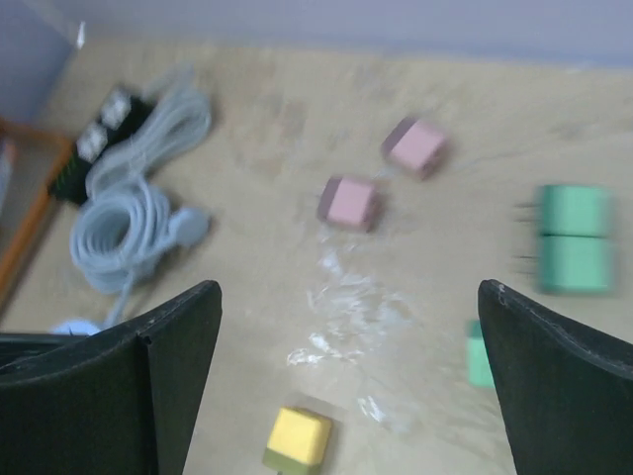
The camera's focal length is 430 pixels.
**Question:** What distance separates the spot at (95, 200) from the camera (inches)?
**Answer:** 19.6 inches

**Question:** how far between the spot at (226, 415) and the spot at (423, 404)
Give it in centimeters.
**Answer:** 17.8 centimeters

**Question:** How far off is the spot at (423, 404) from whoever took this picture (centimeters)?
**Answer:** 33.0 centimeters

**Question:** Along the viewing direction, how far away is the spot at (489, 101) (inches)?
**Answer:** 15.9 inches

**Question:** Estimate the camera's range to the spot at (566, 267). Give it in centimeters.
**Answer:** 30.0 centimeters

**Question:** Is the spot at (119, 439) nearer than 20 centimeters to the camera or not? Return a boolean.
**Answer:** true

